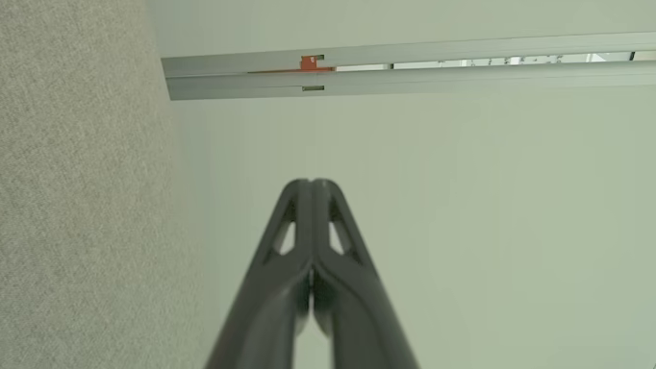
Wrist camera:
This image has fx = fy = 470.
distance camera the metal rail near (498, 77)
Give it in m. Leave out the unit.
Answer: 0.679
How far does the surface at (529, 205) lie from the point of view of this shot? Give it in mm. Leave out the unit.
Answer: 786
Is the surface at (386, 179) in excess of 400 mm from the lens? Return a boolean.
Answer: true
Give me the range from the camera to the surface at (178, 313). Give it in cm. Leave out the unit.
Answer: 40.7
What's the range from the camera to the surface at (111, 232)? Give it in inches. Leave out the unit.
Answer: 11.5
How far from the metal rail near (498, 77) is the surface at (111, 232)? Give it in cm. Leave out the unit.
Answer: 57.4
